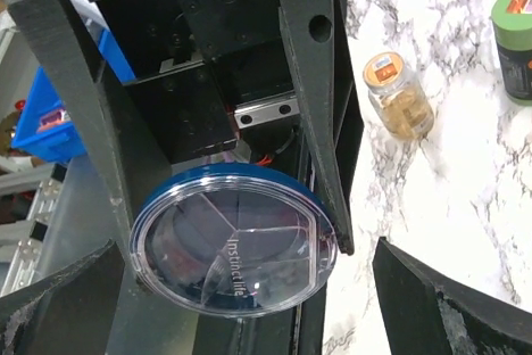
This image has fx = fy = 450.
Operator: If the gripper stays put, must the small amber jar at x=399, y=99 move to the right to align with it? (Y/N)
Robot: N
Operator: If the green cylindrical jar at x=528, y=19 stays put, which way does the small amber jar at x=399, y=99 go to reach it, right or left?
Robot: right
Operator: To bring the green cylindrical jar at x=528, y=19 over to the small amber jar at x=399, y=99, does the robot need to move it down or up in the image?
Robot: down
